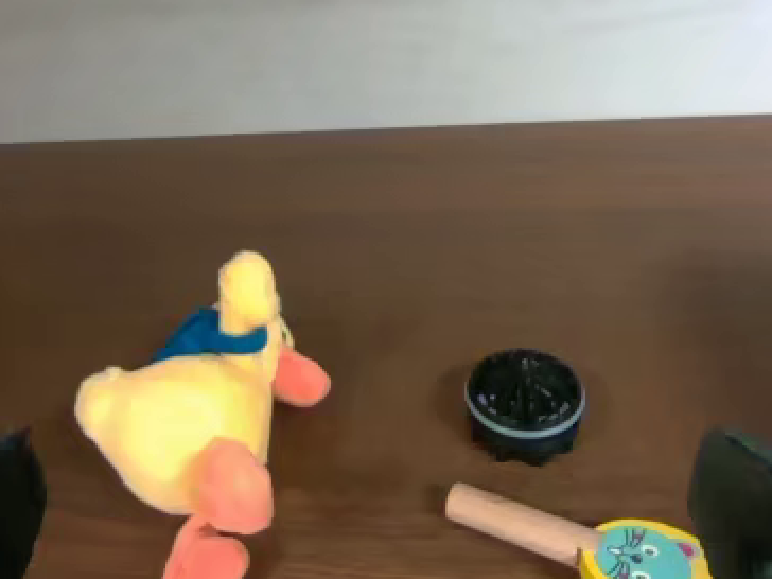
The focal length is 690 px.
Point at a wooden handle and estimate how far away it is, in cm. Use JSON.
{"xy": [531, 529], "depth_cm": 25.8}
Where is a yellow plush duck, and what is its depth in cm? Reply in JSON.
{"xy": [172, 418], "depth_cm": 26.7}
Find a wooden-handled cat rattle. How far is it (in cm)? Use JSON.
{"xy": [635, 558], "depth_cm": 23.8}
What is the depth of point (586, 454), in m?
0.30
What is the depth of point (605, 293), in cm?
39.4
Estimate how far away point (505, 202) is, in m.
0.50
